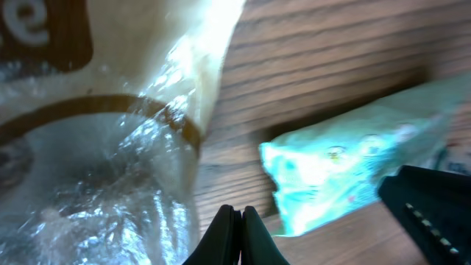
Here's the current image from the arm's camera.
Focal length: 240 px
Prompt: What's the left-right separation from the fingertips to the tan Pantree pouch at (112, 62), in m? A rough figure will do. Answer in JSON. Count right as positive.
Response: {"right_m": -0.03}

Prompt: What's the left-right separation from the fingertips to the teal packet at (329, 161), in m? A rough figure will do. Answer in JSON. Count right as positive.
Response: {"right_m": 0.04}

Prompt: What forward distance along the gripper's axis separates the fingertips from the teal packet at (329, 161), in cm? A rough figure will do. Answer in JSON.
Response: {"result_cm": 2}

